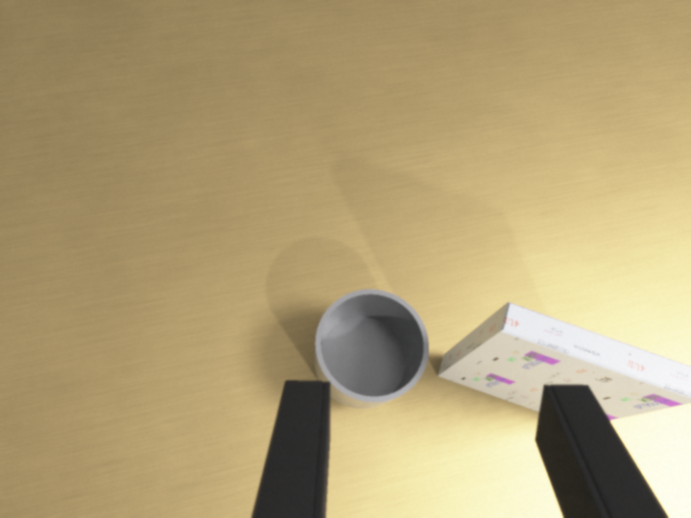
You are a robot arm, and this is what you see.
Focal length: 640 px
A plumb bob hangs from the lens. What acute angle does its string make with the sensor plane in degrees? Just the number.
69

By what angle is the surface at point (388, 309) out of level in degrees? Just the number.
87

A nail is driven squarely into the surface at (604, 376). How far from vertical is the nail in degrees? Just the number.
90

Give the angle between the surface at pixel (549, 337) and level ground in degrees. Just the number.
0

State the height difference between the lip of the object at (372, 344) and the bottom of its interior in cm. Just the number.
3.7

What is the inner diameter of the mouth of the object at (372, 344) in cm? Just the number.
4.9

